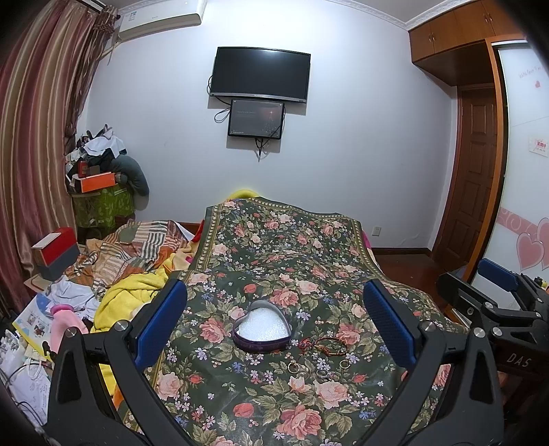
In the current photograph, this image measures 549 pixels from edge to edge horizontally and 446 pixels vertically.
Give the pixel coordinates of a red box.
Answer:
[56,252]

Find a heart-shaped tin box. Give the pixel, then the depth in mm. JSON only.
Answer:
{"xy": [262, 326], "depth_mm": 344}

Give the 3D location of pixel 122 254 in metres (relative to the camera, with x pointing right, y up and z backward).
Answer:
(-0.687, -0.149, -0.754)

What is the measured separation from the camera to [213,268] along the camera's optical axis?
2.045 feet

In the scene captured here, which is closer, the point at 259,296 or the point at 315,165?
the point at 259,296

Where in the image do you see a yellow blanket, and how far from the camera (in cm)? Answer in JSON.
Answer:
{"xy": [126, 298], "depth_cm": 40.3}

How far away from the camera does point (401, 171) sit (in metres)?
1.71

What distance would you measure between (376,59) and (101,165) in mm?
2431

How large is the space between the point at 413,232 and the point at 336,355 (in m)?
2.17

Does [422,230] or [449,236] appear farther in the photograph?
[422,230]

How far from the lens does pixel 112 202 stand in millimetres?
1211

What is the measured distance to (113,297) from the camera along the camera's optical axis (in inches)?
15.43

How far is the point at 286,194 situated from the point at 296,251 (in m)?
1.01

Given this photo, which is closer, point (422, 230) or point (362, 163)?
point (362, 163)

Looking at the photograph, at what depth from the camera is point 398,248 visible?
2017mm

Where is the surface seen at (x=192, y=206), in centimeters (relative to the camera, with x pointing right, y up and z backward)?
(-69.7, 12.7, -167.6)

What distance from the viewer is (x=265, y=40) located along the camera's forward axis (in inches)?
48.95

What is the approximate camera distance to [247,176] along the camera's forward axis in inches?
64.30

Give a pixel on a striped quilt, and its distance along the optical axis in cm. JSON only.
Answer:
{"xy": [137, 247], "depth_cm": 89.2}

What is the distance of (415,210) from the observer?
1.86m

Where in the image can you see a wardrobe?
[525, 206]

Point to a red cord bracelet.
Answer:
(326, 345)

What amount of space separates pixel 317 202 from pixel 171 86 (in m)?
1.59
